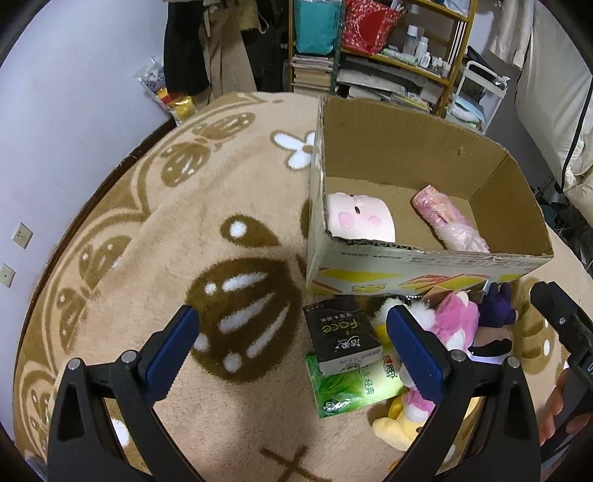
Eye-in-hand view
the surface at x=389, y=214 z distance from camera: 16.2 cm.
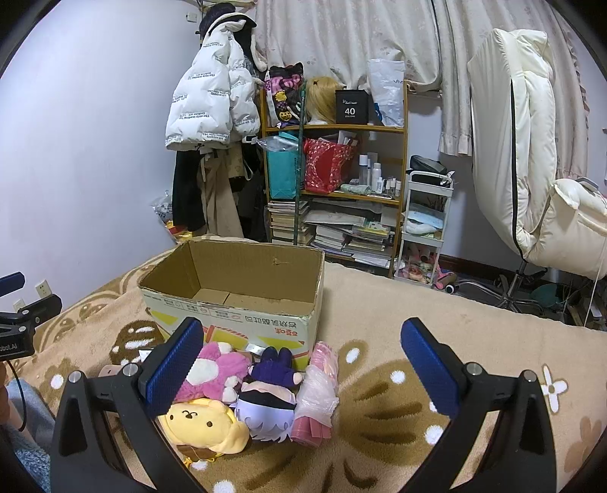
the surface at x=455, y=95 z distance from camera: 70.2 cm.
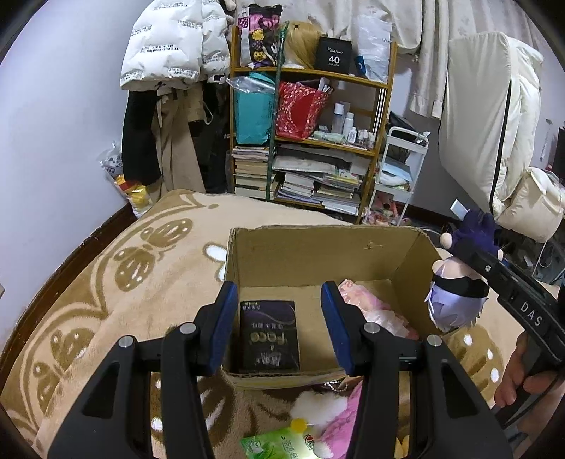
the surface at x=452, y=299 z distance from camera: 12.6 cm.
